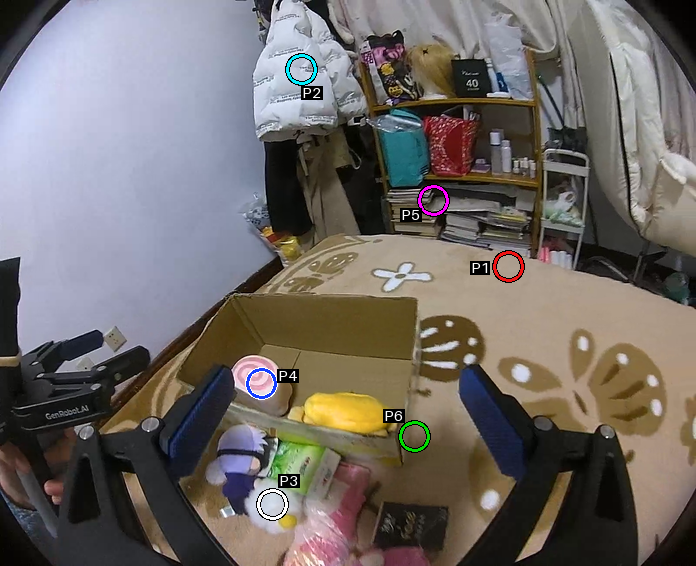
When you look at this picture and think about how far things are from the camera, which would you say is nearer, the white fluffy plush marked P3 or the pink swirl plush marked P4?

the white fluffy plush

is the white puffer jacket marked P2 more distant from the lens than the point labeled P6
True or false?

true

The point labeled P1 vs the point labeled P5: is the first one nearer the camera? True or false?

true

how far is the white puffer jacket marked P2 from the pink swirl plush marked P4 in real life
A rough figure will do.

95 cm

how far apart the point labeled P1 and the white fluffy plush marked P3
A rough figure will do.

51 cm

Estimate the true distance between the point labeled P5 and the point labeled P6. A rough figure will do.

104 cm

